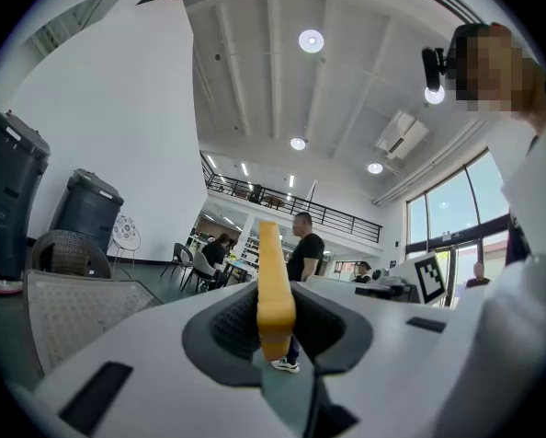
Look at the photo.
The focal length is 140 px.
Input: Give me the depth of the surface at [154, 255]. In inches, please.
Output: 87 inches
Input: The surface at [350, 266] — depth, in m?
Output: 6.62 meters
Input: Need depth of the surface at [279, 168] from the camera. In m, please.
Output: 6.12 meters
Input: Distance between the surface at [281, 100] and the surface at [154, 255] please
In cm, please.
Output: 627 centimeters
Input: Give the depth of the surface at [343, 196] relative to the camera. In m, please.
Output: 5.92 meters
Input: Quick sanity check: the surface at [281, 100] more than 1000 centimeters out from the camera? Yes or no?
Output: no
